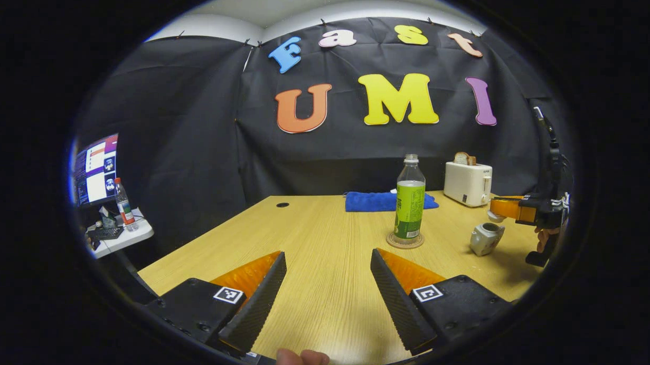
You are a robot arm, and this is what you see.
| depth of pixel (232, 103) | 73.9 centimeters |
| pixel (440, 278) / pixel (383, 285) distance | 4.2 centimeters |
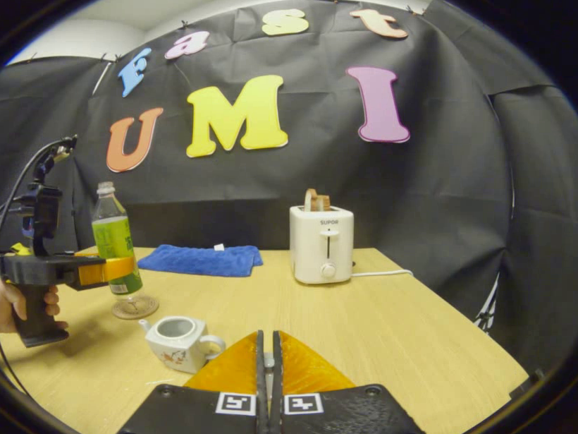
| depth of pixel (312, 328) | 30.3 centimeters |
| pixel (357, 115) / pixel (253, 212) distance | 49.8 centimeters |
